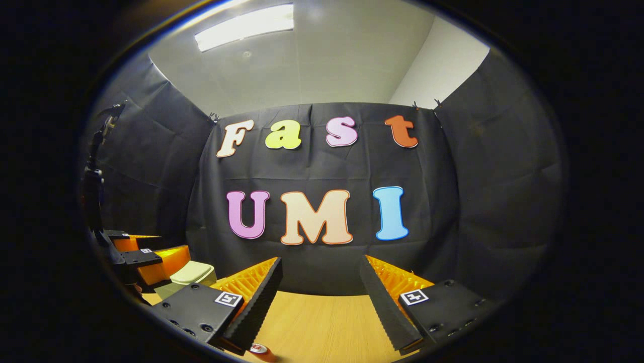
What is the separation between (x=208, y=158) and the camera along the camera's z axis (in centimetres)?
101.8

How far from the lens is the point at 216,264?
0.788 meters

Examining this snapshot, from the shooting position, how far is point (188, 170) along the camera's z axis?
36.06 inches

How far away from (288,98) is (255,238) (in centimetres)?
252.1

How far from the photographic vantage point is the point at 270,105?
2315 mm

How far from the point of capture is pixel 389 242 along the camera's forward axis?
672 mm

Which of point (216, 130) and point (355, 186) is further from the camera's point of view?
point (216, 130)

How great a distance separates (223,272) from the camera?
771 millimetres

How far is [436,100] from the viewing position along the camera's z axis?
89.9 centimetres

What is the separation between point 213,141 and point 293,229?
103.7 centimetres

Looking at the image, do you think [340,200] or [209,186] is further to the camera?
[209,186]

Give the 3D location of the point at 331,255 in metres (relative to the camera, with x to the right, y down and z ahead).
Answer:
(0.059, 0.298, 0.713)

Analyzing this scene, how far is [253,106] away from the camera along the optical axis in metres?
2.279

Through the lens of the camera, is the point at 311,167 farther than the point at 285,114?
No

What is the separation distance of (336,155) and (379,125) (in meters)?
0.376

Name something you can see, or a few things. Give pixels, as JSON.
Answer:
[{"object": "bin", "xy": [188, 277]}, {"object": "can", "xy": [261, 351]}]

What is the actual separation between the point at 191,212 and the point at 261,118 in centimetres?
91.7

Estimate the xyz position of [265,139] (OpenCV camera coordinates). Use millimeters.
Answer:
(-337, -416, 964)
